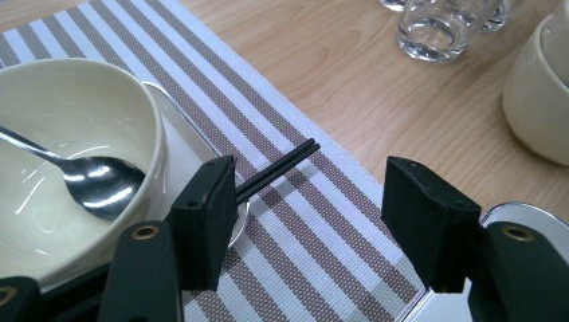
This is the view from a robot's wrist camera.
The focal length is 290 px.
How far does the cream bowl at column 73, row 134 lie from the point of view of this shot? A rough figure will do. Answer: ~7 inches
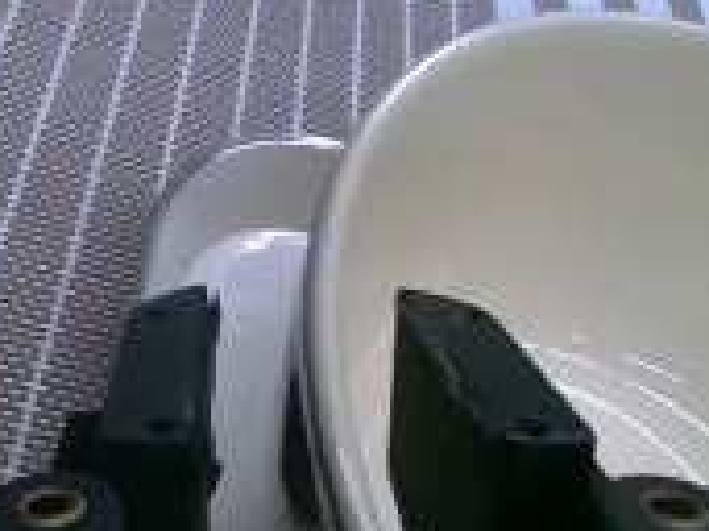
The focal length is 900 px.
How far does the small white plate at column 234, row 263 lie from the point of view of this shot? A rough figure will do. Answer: ~6 inches
